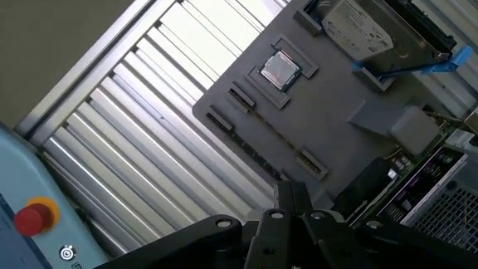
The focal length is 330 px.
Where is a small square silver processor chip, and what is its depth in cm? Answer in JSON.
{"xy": [279, 69], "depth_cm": 36.5}
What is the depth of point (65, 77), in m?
0.374
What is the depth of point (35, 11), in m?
1.017
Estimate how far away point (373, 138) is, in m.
0.378
